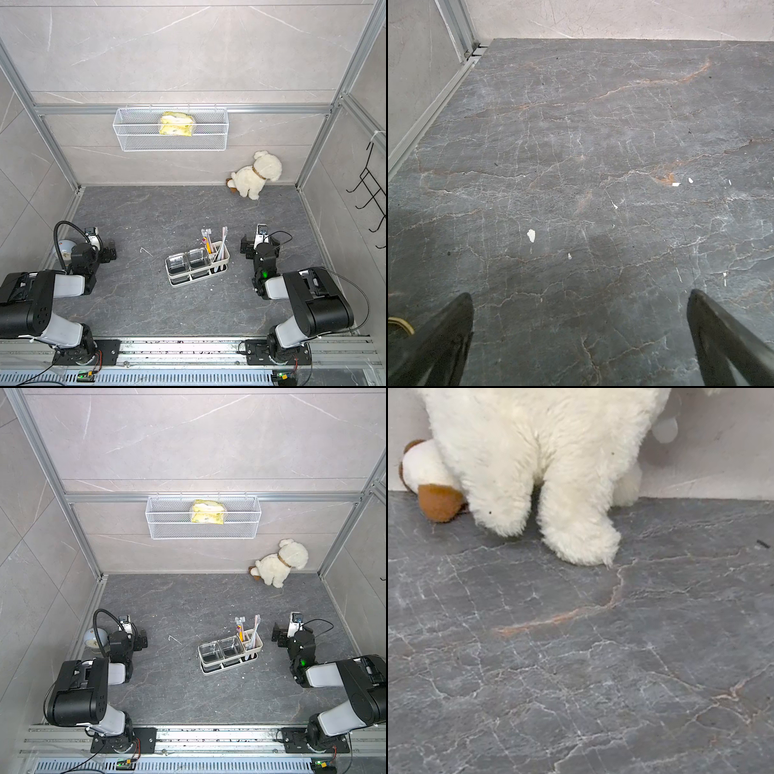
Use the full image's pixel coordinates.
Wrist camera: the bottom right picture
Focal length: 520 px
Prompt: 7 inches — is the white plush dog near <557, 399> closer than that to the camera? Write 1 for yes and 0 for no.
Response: 0

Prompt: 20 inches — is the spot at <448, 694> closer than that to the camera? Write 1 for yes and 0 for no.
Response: 1

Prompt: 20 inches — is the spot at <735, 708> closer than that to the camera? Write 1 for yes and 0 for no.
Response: 1

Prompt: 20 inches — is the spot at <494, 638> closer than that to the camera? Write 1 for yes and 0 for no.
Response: 1

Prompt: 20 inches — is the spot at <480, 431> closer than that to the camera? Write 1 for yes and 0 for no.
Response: 1

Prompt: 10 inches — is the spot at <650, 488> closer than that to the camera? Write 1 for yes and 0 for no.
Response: 0

